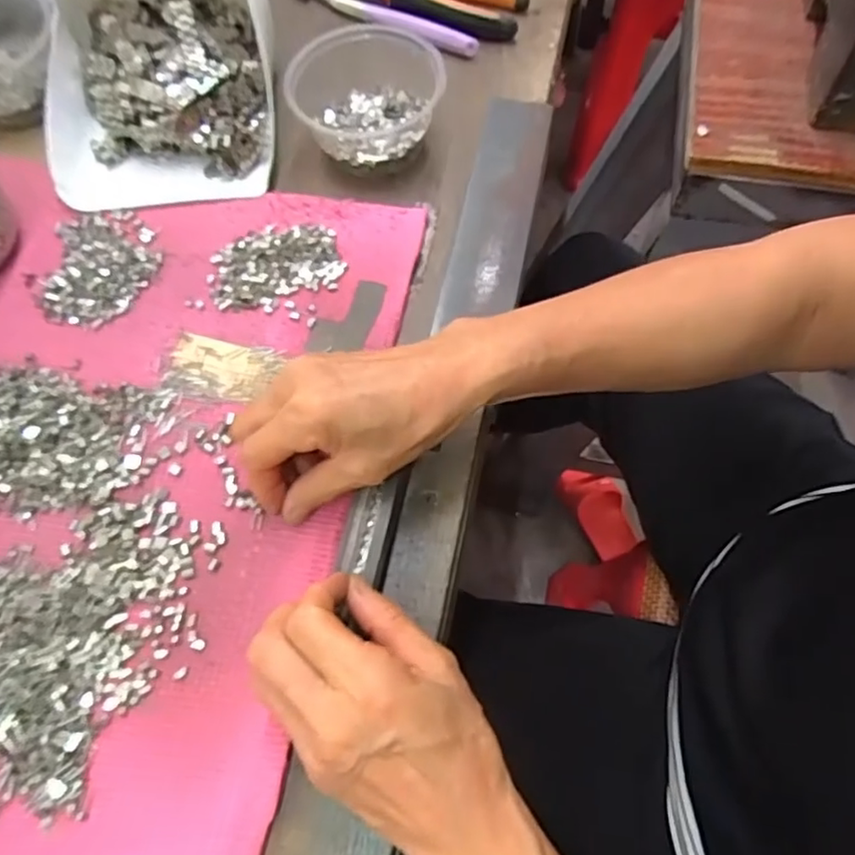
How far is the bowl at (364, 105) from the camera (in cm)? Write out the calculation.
Opposite edges: (282, 92), (444, 92)
True span ≈ 11.5 cm
Apparent span = 444 - 282 = 162 px
Focal length ≈ 630 px
Depth = focal length · true span / apparent span = 630 · 11.5 / 162 = 44.7 cm
